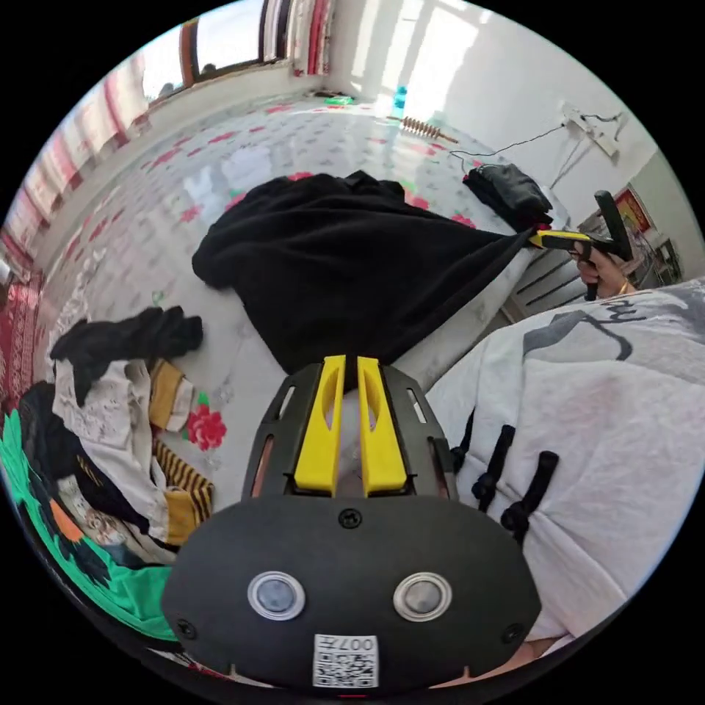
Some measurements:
Prompt: Depth of point (x=311, y=289) from the viewer in inches? Format: JSON
Response: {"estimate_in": 12.9}

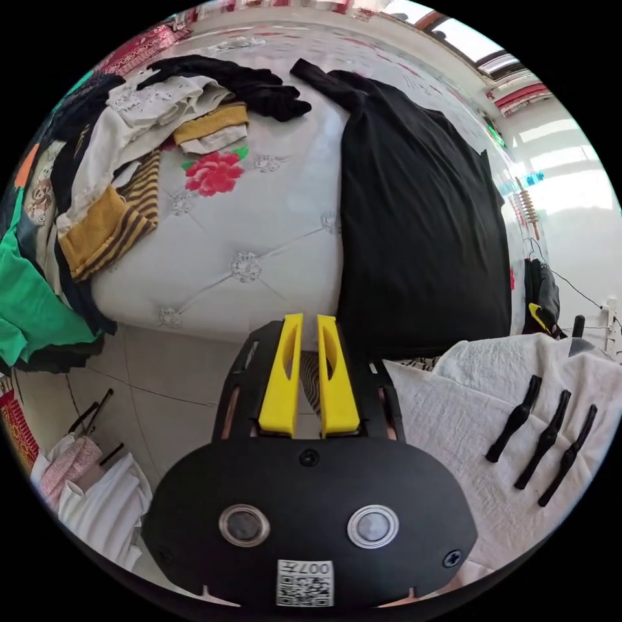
Prompt: Depth of point (x=216, y=227) from the viewer in inches? Format: JSON
Response: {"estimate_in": 6.9}

